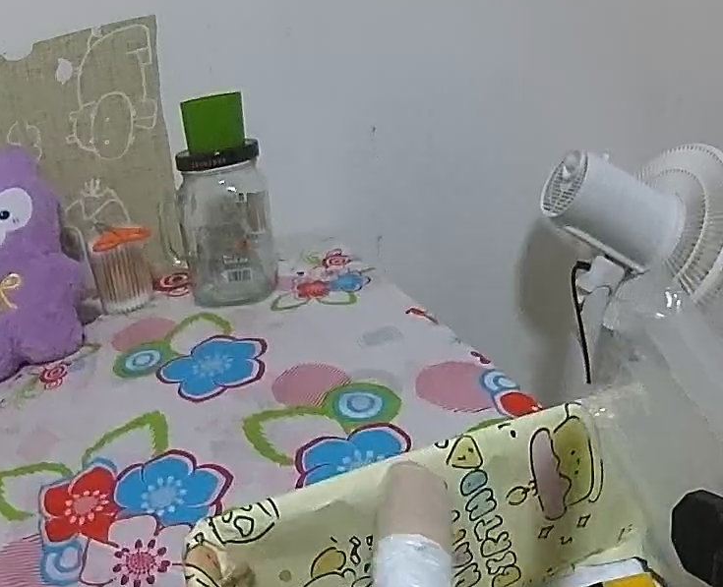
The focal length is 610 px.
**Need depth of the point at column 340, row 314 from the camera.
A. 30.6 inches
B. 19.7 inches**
B. 19.7 inches

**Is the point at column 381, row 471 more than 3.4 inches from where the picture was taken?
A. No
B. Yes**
B. Yes

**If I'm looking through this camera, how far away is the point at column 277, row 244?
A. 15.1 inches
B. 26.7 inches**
B. 26.7 inches

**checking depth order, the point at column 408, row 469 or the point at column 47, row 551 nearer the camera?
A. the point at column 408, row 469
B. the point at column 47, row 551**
A. the point at column 408, row 469

